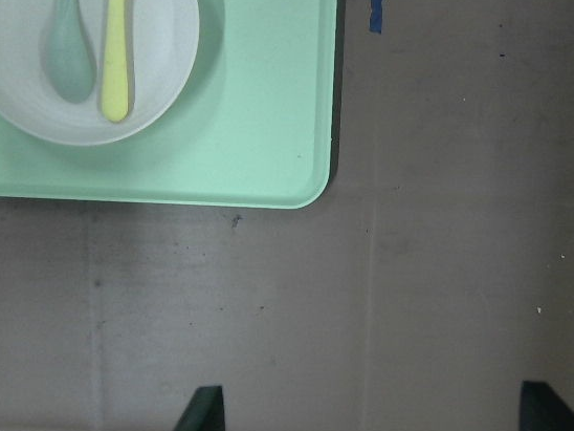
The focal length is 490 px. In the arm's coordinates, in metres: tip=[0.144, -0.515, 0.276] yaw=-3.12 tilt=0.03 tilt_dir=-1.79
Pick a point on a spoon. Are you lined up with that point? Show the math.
Spoon: pixel (71, 68)
Going straight down, the gripper lands at: (347, 264)
Offset right in the picture ~ -0.229 m
Offset up in the picture ~ 0.174 m
Picture right, in the arm's axes = (cos(yaw), sin(yaw)) = (cos(-3.12), sin(-3.12)) = (-1.000, -0.022)
Picture up, in the arm's axes = (-sin(yaw), cos(yaw)) = (0.022, -1.000)
Move = offset right * picture right + offset up * picture up = -0.229 * (-1.000, -0.022) + 0.174 * (0.022, -1.000) = (0.233, -0.169) m
Target = tip + move = (0.144, -0.515) + (0.233, -0.169) = (0.377, -0.684) m
Distance to move = sqrt(0.233**2 + (-0.169)**2) = 0.288 m
Lined up (within 0.02 m)? 0.288 >= 0.02, so no
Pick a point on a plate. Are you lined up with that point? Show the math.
Plate: pixel (164, 4)
Going straight down, the gripper lands at: (347, 264)
Offset right in the picture ~ -0.148 m
Offset up in the picture ~ 0.224 m
Picture right, in the arm's axes = (cos(yaw), sin(yaw)) = (cos(-3.12), sin(-3.12)) = (-1.000, -0.022)
Picture up, in the arm's axes = (-sin(yaw), cos(yaw)) = (0.022, -1.000)
Move = offset right * picture right + offset up * picture up = -0.148 * (-1.000, -0.022) + 0.224 * (0.022, -1.000) = (0.153, -0.221) m
Target = tip + move = (0.144, -0.515) + (0.153, -0.221) = (0.297, -0.736) m
Distance to move = sqrt(0.153**2 + (-0.221)**2) = 0.269 m
Lined up (within 0.02 m)? 0.269 >= 0.02, so no
